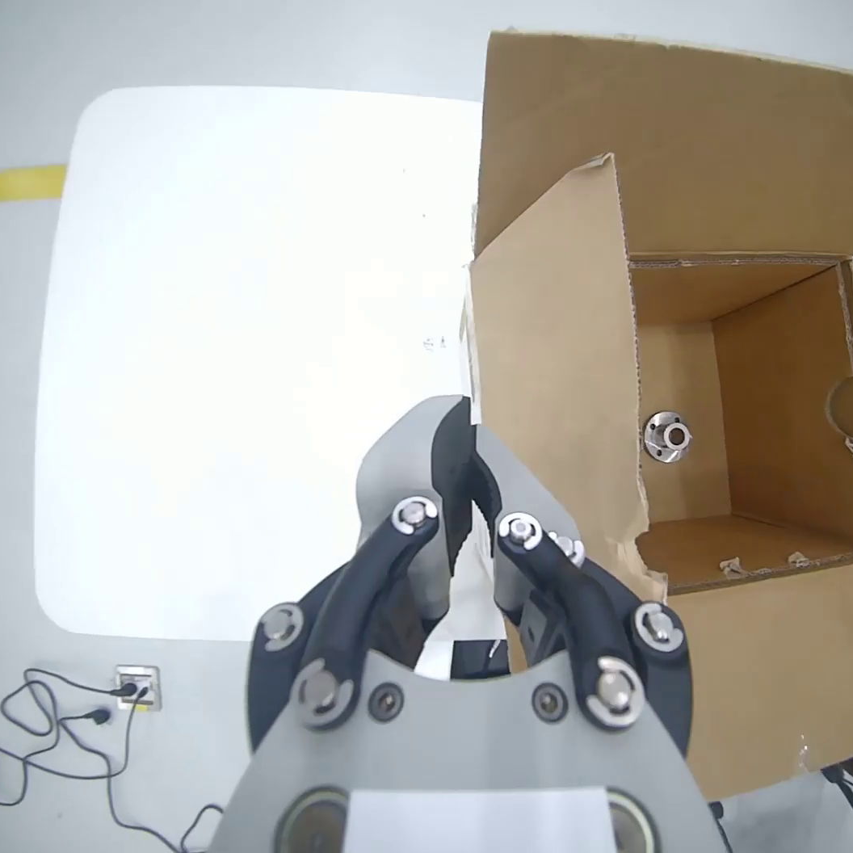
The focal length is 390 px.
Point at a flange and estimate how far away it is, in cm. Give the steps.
Pixel: (667, 437)
Endpoints: (648, 419), (683, 455)
Apparent size = √((683 − 648)² + (455 − 419)²) = 50 px
Real size ≈ 5.4 cm
Depth = focal length × real size / apparent size = 390 × 5.4 / 50 = 42.1 cm
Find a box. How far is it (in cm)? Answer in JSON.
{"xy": [552, 355], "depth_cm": 19.2}
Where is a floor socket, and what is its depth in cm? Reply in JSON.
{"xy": [141, 680], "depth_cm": 89.2}
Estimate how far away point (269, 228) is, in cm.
39.6
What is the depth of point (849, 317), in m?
0.287
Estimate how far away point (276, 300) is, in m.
0.396
